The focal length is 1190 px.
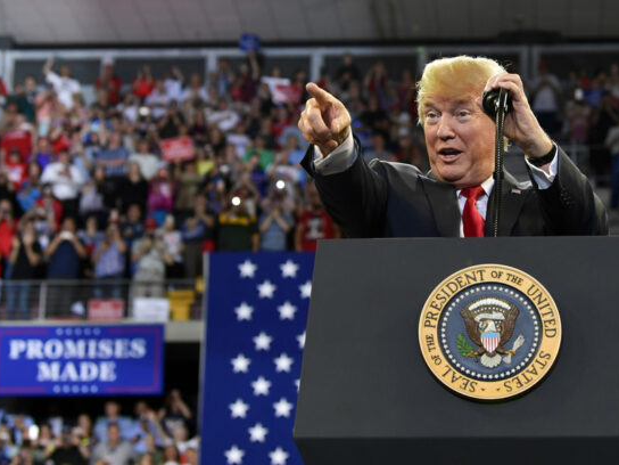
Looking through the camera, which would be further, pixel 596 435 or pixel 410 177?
pixel 410 177

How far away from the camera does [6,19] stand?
16.9 m

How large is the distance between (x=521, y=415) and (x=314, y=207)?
964 centimetres

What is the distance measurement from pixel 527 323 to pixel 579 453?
0.16 m

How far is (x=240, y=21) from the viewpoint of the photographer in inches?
642

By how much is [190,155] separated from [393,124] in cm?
213

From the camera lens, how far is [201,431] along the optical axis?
7575mm

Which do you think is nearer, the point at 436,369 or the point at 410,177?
the point at 436,369

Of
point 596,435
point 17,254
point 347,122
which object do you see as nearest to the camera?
point 596,435

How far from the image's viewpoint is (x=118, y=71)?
17234 mm

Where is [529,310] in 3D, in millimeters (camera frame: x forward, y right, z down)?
(1430, 265, 94)

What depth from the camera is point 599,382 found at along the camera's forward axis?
1396mm

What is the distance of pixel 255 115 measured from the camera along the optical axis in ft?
43.2

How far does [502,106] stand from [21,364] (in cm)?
1077

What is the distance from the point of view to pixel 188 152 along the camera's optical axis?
1239 centimetres

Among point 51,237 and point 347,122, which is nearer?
point 347,122

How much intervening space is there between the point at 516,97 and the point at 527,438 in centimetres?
51

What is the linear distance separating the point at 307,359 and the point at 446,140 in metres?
0.69

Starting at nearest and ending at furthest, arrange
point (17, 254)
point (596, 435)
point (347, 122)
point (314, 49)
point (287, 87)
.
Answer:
point (596, 435) → point (347, 122) → point (17, 254) → point (287, 87) → point (314, 49)

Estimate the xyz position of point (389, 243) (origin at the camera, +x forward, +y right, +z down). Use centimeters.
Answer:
(150, 10, 1)

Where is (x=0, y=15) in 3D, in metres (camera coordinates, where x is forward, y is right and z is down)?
(16.82, -4.35, -3.05)

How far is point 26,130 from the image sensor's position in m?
13.3

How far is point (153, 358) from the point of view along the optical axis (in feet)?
38.1
